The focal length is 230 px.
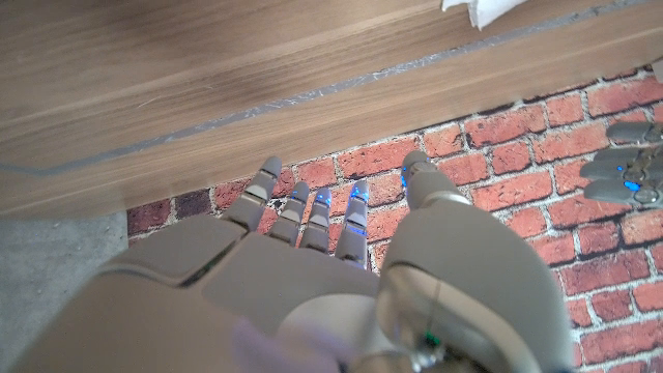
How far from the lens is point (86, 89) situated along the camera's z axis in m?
0.18

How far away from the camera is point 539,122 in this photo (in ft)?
1.70

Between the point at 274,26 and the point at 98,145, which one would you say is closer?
the point at 274,26

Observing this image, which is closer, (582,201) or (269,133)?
(269,133)

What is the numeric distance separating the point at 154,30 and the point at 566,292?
765mm

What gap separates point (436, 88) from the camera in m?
0.34

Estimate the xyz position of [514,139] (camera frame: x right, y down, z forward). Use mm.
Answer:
(403, -115, 518)

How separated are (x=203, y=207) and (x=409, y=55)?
1.650 ft

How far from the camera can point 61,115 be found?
196mm

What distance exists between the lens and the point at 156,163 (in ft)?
1.10

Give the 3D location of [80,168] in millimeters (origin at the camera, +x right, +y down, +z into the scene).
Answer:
(-322, -31, 290)

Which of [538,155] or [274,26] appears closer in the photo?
[274,26]

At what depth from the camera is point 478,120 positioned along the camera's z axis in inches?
20.51

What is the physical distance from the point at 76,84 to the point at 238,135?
15.8 centimetres

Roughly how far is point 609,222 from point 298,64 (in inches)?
28.23

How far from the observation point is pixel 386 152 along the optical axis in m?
0.52

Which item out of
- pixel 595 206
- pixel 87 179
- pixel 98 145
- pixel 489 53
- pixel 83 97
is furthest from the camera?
pixel 595 206

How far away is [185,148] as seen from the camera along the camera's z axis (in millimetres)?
315

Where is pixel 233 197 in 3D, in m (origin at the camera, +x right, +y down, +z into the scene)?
(-0.234, 0.006, 0.528)

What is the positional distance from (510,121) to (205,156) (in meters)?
0.63

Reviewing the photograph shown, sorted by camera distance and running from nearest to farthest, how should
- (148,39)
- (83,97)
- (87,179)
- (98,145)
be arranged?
1. (148,39)
2. (83,97)
3. (98,145)
4. (87,179)

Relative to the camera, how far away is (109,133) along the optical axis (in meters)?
0.23

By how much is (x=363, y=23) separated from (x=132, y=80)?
0.615ft
